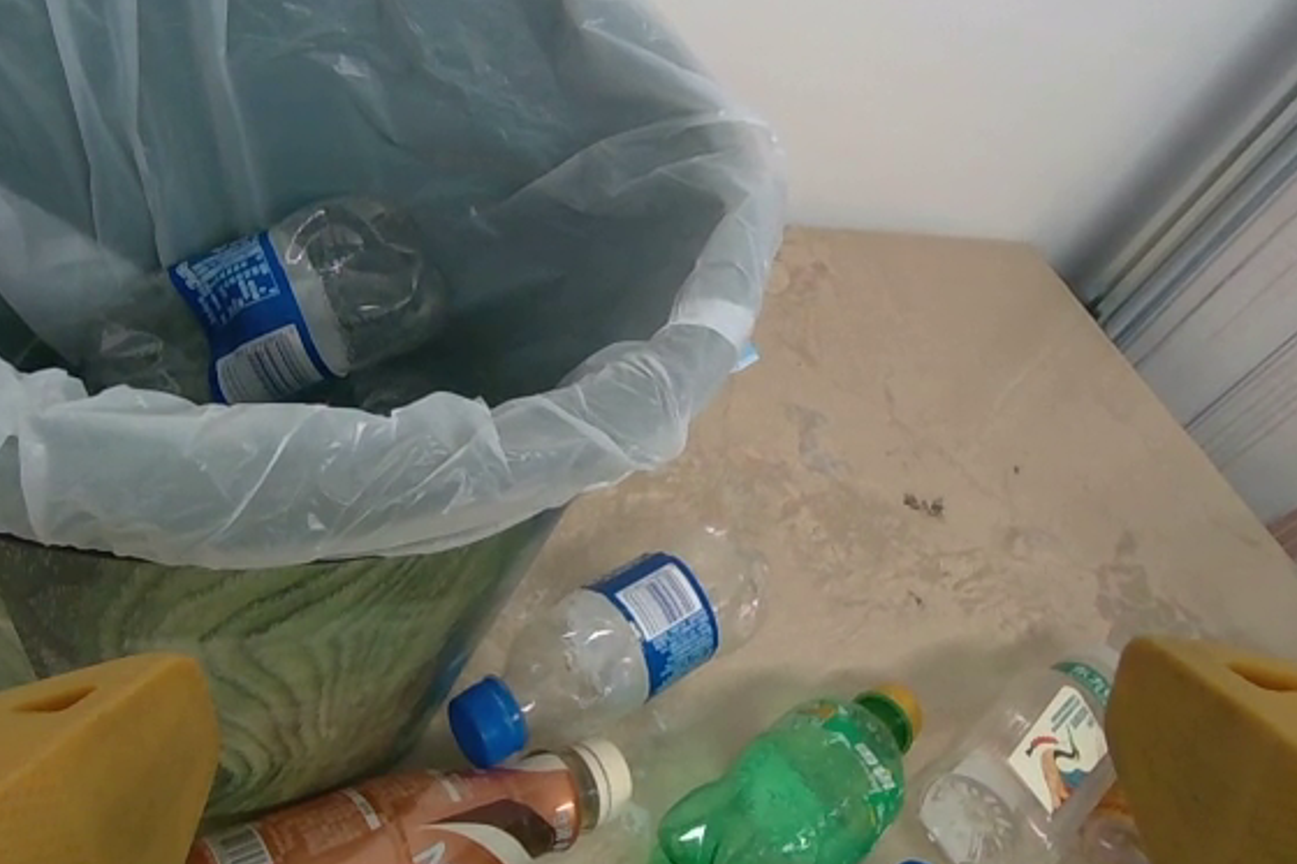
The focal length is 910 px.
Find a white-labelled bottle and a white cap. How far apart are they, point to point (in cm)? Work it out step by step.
White-labelled bottle: at (649, 621), depth ≈ 37.8 cm
White cap: at (610, 767), depth ≈ 35.7 cm
Gap across the image ≈ 5.4 cm
Depth gap = 37.8 - 35.7 = 2.1 cm
Total distance = √(gap across the image² + depth gap²) = √(5.4² + 2.1²) = 5.8 cm
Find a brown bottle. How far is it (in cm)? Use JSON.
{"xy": [392, 846], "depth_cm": 28.8}
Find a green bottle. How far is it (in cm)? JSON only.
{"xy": [763, 837], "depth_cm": 33.3}
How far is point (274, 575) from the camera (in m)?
0.172
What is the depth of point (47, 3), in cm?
25.4
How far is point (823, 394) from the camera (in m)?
0.610
